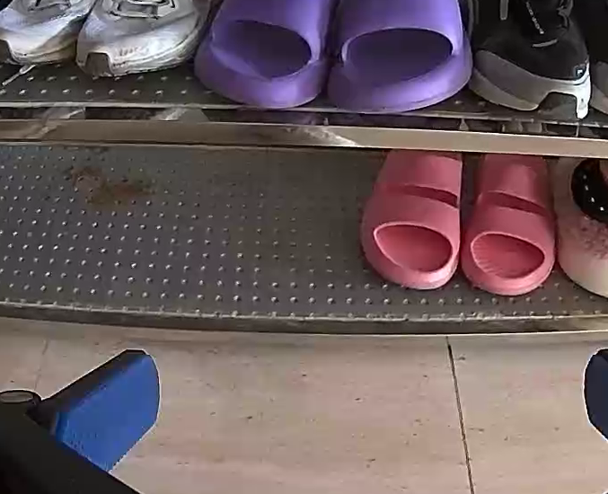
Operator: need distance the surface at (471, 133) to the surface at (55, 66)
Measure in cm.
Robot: 33.5 centimetres.
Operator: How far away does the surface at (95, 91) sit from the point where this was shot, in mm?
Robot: 491 millimetres.
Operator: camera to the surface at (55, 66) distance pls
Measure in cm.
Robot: 50.5 centimetres.
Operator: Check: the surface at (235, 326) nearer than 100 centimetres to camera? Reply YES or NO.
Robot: YES.
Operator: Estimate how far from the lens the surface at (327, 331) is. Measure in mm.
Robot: 674 millimetres.
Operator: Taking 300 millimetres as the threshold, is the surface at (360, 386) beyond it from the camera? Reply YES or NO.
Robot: YES.
